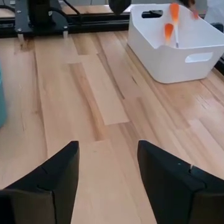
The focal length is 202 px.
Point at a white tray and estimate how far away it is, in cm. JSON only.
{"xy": [178, 59], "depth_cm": 35.5}
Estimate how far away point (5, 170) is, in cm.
25.8
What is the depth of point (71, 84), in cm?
38.1
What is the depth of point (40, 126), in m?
0.309
